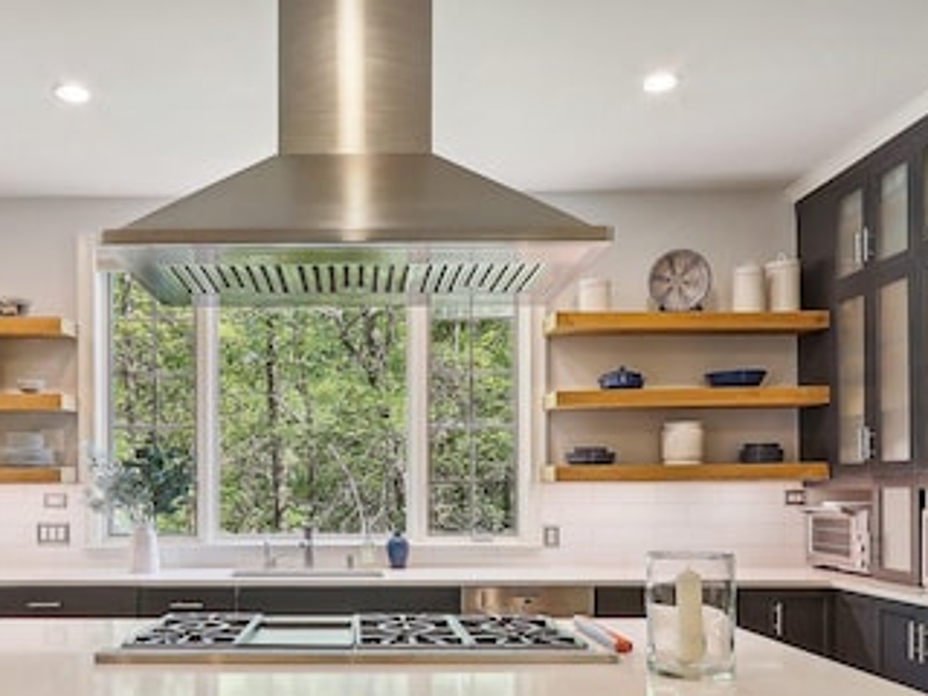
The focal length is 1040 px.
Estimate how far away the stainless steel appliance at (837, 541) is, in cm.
465.6
